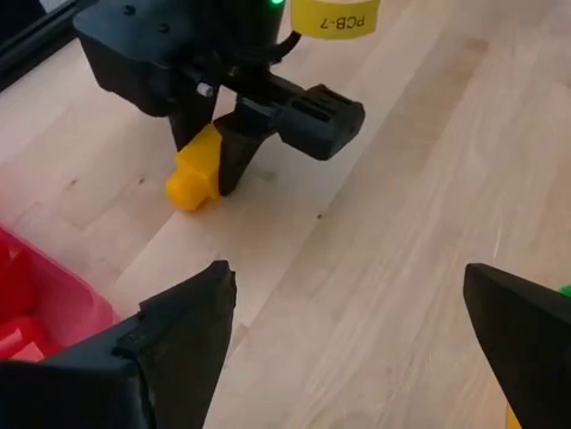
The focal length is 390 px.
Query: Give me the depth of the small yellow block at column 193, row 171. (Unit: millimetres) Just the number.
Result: 271
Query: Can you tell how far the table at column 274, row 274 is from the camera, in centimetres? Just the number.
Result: 26.5
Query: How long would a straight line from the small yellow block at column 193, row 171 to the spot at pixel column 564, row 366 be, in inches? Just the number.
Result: 9.5
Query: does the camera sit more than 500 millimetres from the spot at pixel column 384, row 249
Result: no
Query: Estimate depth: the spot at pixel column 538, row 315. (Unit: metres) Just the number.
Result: 0.072
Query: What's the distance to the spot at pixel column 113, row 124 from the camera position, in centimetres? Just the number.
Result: 33.5
